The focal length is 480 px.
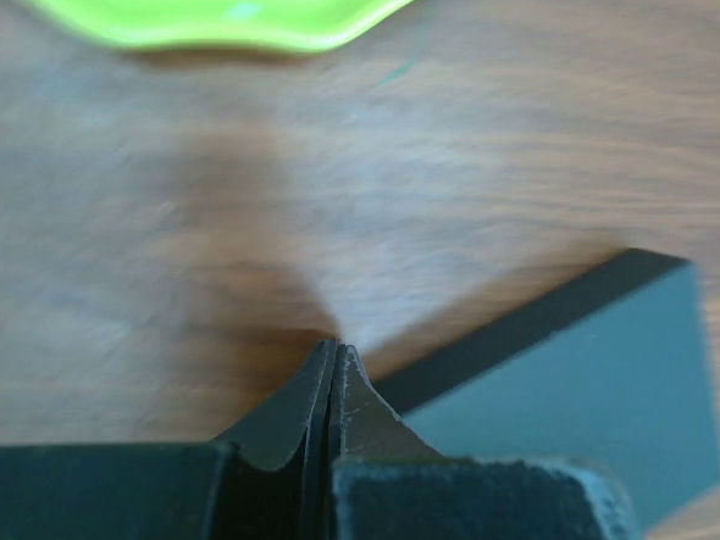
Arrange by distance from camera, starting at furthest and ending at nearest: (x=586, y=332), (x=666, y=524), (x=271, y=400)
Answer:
(x=666, y=524) > (x=586, y=332) > (x=271, y=400)

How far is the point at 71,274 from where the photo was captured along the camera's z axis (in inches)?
5.16

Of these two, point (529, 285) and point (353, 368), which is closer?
point (353, 368)

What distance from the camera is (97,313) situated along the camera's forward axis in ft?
0.443

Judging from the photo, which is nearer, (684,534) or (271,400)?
(271,400)

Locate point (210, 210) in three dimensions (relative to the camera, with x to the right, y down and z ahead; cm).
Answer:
(-4.3, -1.7, 13.7)

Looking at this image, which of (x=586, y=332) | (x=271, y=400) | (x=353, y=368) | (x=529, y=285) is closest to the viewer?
(x=271, y=400)

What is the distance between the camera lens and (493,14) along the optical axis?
145mm

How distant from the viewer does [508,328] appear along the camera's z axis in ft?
0.533

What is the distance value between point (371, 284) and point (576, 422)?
0.273 feet

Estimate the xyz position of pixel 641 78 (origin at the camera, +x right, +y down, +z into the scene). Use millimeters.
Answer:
(97, -66, 163)

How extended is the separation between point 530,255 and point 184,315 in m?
0.117

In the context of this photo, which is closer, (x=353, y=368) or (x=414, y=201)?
(x=353, y=368)

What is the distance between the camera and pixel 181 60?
0.126 metres

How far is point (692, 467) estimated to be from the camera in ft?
0.586

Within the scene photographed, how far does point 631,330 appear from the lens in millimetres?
154

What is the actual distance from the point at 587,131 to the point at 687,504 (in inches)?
5.93

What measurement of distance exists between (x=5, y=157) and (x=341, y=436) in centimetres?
11.2

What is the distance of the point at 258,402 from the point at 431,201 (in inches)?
3.38

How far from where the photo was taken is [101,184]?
12.8cm

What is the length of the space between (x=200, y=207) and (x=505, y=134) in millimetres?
98

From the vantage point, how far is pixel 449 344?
167 millimetres

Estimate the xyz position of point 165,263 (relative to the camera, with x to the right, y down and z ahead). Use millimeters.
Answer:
(-56, -2, 137)
